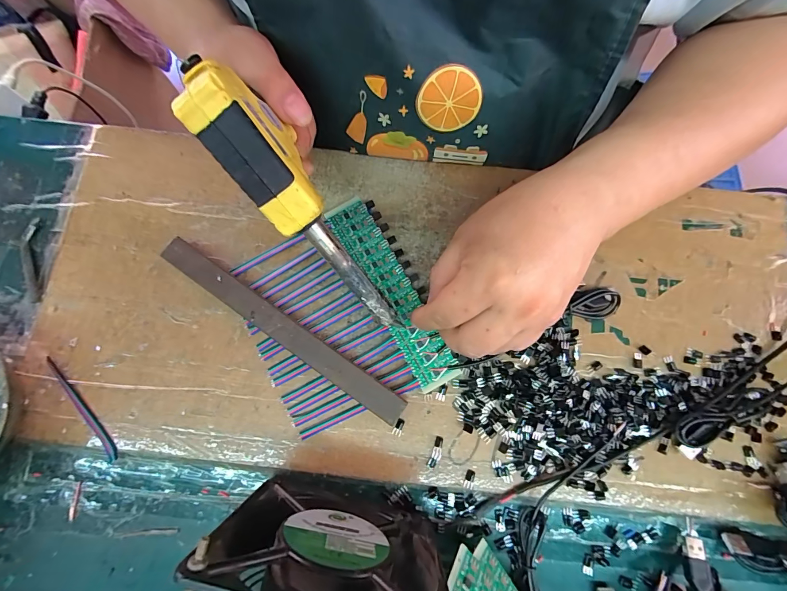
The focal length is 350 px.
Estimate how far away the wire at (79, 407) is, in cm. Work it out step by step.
Edges: (49, 356), (116, 460)
Actual size ≈ 9.2 cm
Apparent size = √((116 - 49)² + (460 - 356)²) = 124 px
Distance = focal length · actual size / apparent size = 350 · 9.2 / 124 = 26.0 cm
